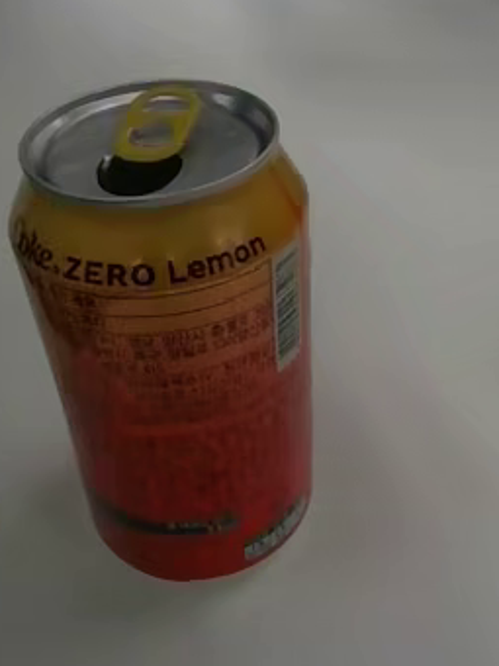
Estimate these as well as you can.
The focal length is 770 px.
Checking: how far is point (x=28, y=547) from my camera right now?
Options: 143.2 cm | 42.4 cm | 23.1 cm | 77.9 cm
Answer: 23.1 cm
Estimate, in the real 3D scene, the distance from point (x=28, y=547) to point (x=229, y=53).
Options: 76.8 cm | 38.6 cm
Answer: 38.6 cm
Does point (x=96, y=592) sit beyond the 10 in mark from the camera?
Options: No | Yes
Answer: No
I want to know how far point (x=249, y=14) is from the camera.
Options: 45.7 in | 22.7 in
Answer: 22.7 in
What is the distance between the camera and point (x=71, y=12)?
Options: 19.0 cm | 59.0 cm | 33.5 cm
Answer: 59.0 cm
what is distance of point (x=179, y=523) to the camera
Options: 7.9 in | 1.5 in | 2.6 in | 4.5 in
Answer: 7.9 in
